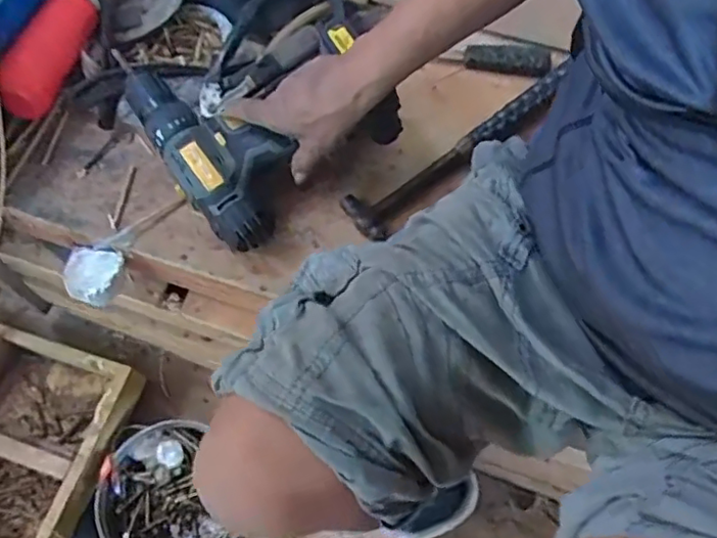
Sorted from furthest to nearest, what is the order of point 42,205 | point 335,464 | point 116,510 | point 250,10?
point 116,510
point 250,10
point 42,205
point 335,464

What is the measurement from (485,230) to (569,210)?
7.0 cm

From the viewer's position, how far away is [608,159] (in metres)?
0.304

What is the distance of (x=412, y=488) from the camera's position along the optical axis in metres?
0.386

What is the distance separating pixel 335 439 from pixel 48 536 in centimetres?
50.1

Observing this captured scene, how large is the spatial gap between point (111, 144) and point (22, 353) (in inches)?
13.84

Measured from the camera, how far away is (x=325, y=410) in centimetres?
35.2

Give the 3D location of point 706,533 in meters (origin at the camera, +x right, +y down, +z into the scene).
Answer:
(0.160, 0.122, 0.287)

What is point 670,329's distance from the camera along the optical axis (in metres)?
0.296

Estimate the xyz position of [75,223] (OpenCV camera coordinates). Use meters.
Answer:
(-0.264, -0.042, 0.579)

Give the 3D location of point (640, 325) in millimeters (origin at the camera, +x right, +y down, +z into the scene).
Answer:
(139, 28, 307)

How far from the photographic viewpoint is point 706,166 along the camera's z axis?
260 millimetres

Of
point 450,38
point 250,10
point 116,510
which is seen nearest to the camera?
point 450,38

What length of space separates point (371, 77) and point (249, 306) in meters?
0.257

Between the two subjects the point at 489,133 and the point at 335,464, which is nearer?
the point at 335,464

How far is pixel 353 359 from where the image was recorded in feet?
1.201

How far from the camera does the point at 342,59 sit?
0.492m

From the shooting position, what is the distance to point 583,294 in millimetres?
338

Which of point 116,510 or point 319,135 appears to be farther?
point 116,510

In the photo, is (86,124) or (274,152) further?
(86,124)

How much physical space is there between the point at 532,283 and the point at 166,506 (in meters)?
0.556

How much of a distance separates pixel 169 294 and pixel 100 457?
235 millimetres

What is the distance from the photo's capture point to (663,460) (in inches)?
13.45
